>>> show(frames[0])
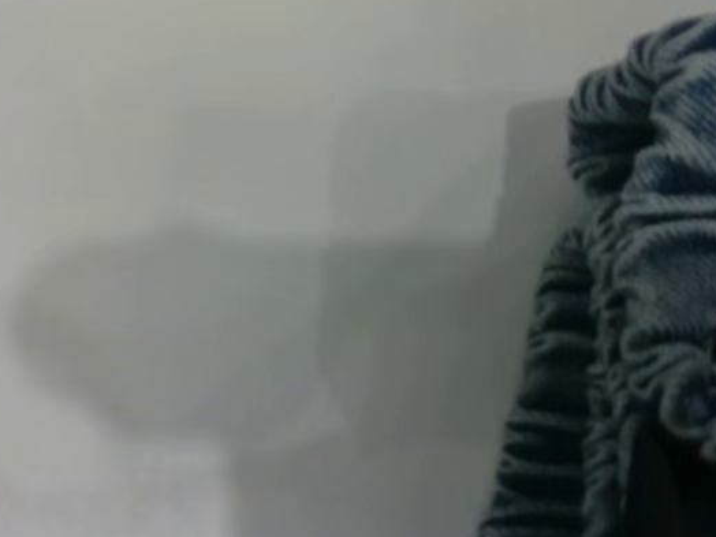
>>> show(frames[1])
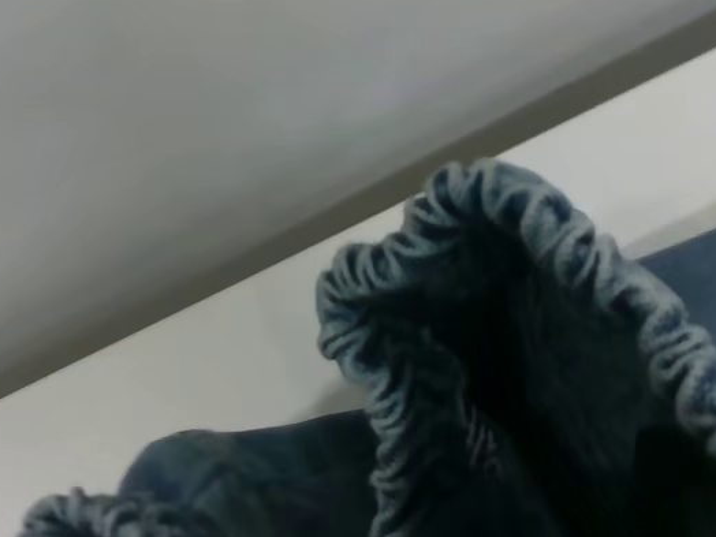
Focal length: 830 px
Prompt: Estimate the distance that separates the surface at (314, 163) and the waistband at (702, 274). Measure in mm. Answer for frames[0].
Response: 88 mm

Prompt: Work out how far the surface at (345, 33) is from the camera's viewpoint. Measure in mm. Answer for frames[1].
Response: 450 mm

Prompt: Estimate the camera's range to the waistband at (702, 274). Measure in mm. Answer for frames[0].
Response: 125 mm

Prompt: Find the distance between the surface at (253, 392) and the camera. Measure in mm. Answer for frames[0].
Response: 167 mm

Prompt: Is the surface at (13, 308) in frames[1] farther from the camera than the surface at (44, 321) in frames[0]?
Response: yes

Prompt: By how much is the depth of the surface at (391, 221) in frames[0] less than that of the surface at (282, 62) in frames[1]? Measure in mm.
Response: 261 mm

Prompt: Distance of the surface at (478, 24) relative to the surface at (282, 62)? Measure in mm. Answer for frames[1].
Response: 131 mm

